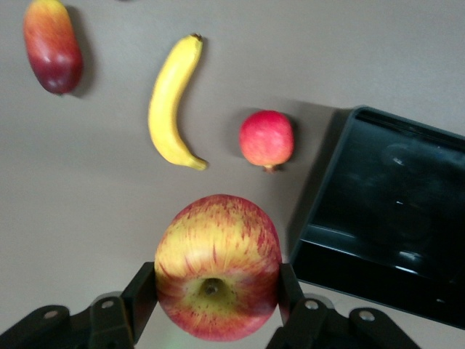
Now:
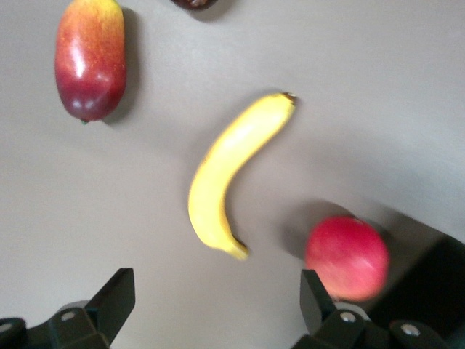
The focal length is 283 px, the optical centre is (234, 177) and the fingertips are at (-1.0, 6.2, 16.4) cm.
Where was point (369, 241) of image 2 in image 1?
[273, 117]
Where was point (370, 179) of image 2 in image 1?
[272, 82]
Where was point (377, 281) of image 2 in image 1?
[285, 141]
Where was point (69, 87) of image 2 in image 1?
[42, 70]
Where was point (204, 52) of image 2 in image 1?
[132, 23]
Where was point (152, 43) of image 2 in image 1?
[93, 26]
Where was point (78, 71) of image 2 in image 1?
[45, 56]
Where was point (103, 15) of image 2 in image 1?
[52, 12]
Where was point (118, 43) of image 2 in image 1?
[68, 30]
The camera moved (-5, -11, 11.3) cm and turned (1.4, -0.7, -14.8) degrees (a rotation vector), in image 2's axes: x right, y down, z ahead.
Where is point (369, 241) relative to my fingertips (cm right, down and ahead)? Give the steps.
Same point in image 1: (273, 117)
Lens distortion: small
With the camera's turn undone = (273, 117) rotated by (-1.4, 0.7, 14.8) degrees = (289, 136)
Parallax in y = 136 - 241 = -105 px
Pixels from centre = 136 - 177 = -41 px
Depth = (focal length * move down - pixels from centre * move ahead) / parallax = (283 * (-11) - (-41) * 11.3) / (-105) = (-3113 - (-463.3)) / (-105) = -2649.7 / (-105) = 25.2 cm
Right of the camera = (x - centre x) * depth / focal length = (369 - 234) * 25.2 / 283 = 12.0 cm
Down from the camera = (y - centre y) * depth / focal length = (241 - 177) * 25.2 / 283 = 5.7 cm
Offset = (right, down, depth) - fingertips = (12.0, 5.7, 25.2) - (-1.0, 6.2, 16.4) = (13.0, -0.5, 8.8) cm
Would closing now pinch that exact spot? no
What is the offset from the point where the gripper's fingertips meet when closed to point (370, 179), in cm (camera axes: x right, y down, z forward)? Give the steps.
Same point in image 1: (272, 82)
Lens distortion: small
With the camera's turn undone = (272, 82) rotated by (-1.4, 0.7, 14.8) degrees = (297, 103)
Parallax in y = 103 - 179 = -76 px
Pixels from centre = 103 - 177 = -74 px
Depth = (focal length * move down - pixels from centre * move ahead) / parallax = (283 * (-11) - (-74) * 11.3) / (-76) = (-3113 - (-836.2)) / (-76) = -2276.8 / (-76) = 30.0 cm
Right of the camera = (x - centre x) * depth / focal length = (370 - 234) * 30.0 / 283 = 14.4 cm
Down from the camera = (y - centre y) * depth / focal length = (179 - 177) * 30.0 / 283 = 0.2 cm
Offset = (right, down, depth) - fingertips = (14.4, 0.2, 30.0) - (-1.0, 6.2, 16.4) = (15.4, -6.0, 13.6) cm
Would closing now pinch that exact spot? no
